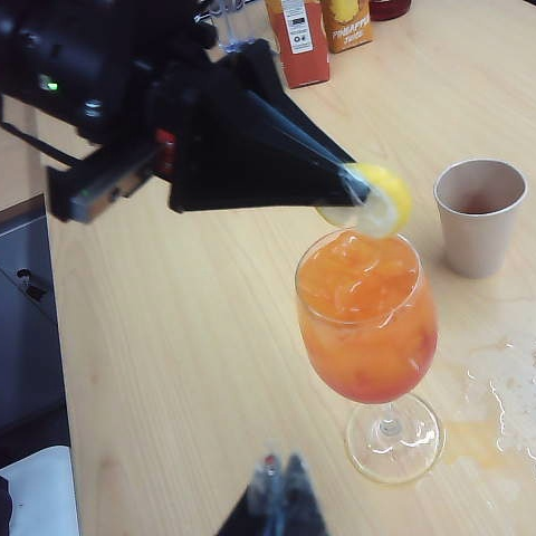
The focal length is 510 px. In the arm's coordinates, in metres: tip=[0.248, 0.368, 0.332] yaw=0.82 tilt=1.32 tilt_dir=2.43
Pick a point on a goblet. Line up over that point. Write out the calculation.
Goblet: at (369, 346)
Where the gripper would land: below the picture
Gap right in the picture ≈ 0.008 m
Gap up in the picture ≈ 0.102 m
Picture right, in the arm's axes = (cos(yaw), sin(yaw)) = (cos(0.82), sin(0.82)) = (0.682, 0.731)
Picture up, in the arm's axes = (-sin(yaw), cos(yaw)) = (-0.731, 0.682)
Move = gap right × picture right + gap up × picture up = 0.008 × (0.682, 0.731) + 0.102 × (-0.731, 0.682) = (-0.069, 0.075) m
Goal = tip + move = (0.248, 0.368) + (-0.069, 0.075) = (0.179, 0.443) m
Length of the move = √((-0.069)² + 0.075²) = 0.102 m
Lined up before moving (within 0.02 m)? 0.102 ≥ 0.02, so no
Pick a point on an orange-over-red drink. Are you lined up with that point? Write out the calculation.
Orange-over-red drink: at (362, 293)
Where the gripper would land: below the picture
Gap right in the picture ≈ 0.007 m
Gap up in the picture ≈ 0.126 m
Picture right, in the arm's axes = (cos(yaw), sin(yaw)) = (cos(0.82), sin(0.82)) = (0.682, 0.731)
Picture up, in the arm's axes = (-sin(yaw), cos(yaw)) = (-0.731, 0.682)
Move = gap right × picture right + gap up × picture up = 0.007 × (0.682, 0.731) + 0.126 × (-0.731, 0.682) = (-0.087, 0.091) m
Goal = tip + move = (0.248, 0.368) + (-0.087, 0.091) = (0.161, 0.459) m
Length of the move = √((-0.087)² + 0.091²) = 0.126 m
Lined up (within 0.02 m)? 0.126 ≥ 0.02, so no
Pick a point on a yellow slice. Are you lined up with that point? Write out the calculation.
Yellow slice: at (377, 201)
Where the gripper would land: below the picture
Gap right in the picture ≈ 0.019 m
Gap up in the picture ≈ 0.139 m
Picture right, in the arm's axes = (cos(yaw), sin(yaw)) = (cos(0.82), sin(0.82)) = (0.682, 0.731)
Picture up, in the arm's axes = (-sin(yaw), cos(yaw)) = (-0.731, 0.682)
Move = gap right × picture right + gap up × picture up = 0.019 × (0.682, 0.731) + 0.139 × (-0.731, 0.682) = (-0.089, 0.109) m
Goal = tip + move = (0.248, 0.368) + (-0.089, 0.109) = (0.159, 0.477) m
Length of the move = √((-0.089)² + 0.109²) = 0.141 m
Lined up (within 0.02 m)? 0.141 ≥ 0.02, so no
